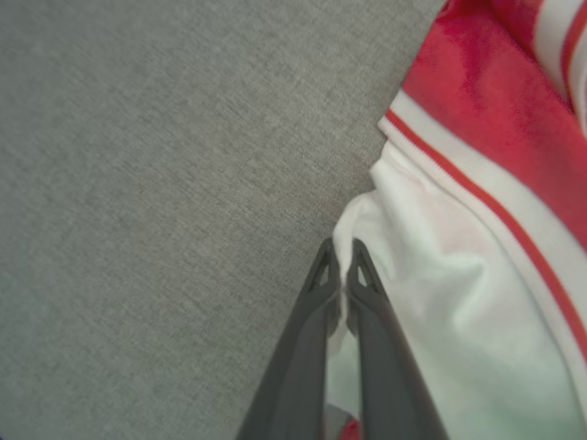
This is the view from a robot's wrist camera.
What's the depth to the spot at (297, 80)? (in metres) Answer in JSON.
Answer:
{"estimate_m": 0.116}
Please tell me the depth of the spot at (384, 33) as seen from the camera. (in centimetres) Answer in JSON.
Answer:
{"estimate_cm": 11.3}
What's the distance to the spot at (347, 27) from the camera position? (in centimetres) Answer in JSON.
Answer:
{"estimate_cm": 11.4}
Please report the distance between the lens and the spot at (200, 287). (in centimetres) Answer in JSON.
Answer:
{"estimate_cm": 12.1}
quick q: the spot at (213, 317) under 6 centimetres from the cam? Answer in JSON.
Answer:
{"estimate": false}
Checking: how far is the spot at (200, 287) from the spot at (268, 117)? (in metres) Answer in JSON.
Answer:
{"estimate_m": 0.071}
